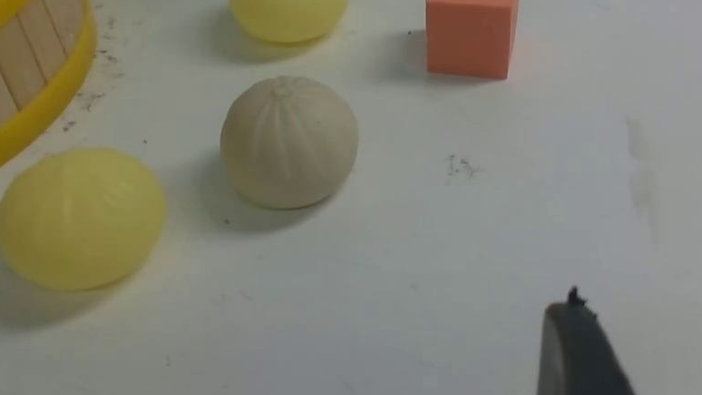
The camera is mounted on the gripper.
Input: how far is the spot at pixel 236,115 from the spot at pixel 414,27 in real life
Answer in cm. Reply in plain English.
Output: Approximately 12.8 cm.
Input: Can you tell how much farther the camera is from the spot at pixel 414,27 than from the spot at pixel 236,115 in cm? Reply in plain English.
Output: 9.3 cm, approximately.
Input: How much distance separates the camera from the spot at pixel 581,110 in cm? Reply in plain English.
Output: That's 33.6 cm.
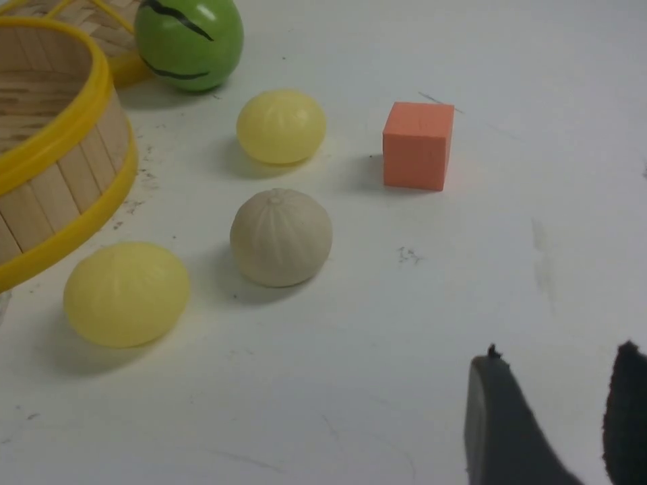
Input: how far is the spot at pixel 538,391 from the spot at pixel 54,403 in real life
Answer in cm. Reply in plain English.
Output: Approximately 20.9 cm.
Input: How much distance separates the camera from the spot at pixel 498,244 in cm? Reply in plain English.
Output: That's 32.0 cm.
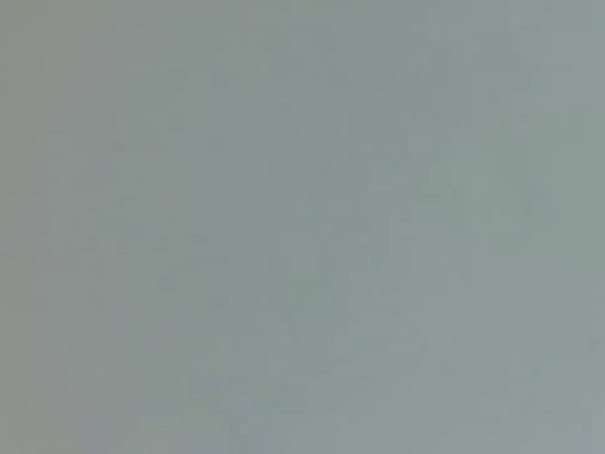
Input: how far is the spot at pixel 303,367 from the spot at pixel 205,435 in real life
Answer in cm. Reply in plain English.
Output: Approximately 2.7 cm.
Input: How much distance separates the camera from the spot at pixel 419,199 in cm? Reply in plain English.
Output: That's 26.7 cm.
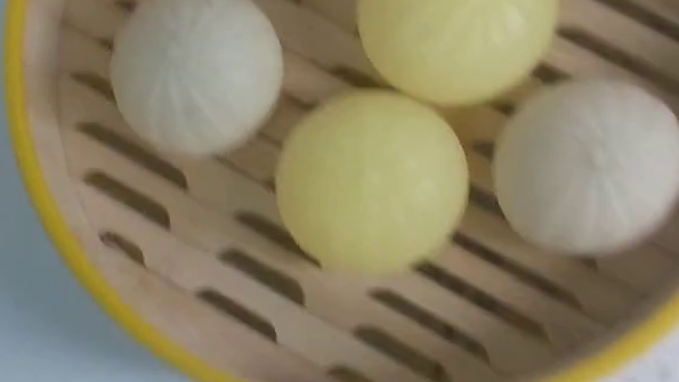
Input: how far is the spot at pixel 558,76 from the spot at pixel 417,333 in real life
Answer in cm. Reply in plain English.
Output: Approximately 8.7 cm.
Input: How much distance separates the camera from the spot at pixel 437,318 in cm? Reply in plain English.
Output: That's 31.9 cm.
